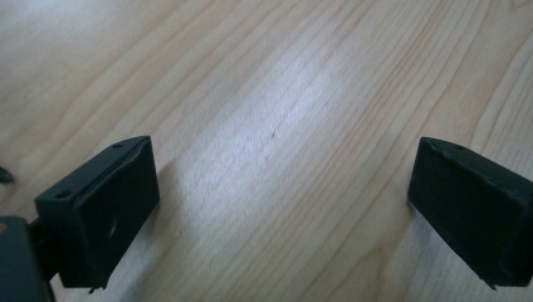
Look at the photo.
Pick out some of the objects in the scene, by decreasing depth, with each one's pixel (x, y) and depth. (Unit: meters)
black object: [5, 176]; 0.098 m
black object: [482, 209]; 0.068 m
black object: [91, 218]; 0.063 m

